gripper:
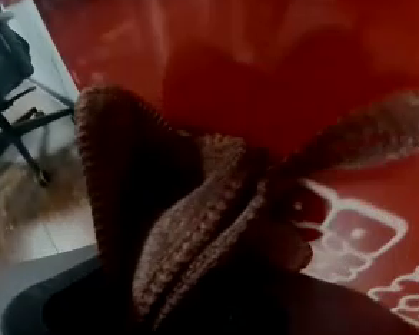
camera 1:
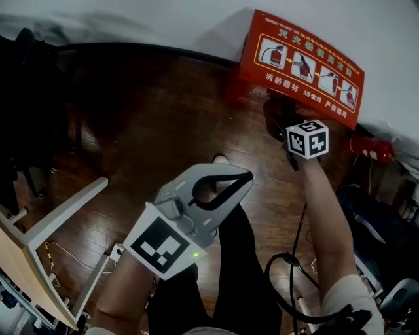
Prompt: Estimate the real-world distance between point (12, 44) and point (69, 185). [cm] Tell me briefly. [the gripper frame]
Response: roughly 51.5 centimetres

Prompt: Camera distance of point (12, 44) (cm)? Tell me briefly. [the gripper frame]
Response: About 43.6 centimetres from the camera.

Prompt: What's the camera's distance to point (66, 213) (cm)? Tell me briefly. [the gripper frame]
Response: It's 53.6 centimetres away.

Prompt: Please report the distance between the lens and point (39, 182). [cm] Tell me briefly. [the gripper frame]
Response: About 58.4 centimetres from the camera.

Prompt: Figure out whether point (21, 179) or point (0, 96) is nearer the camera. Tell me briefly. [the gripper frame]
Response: I'd say point (0, 96).

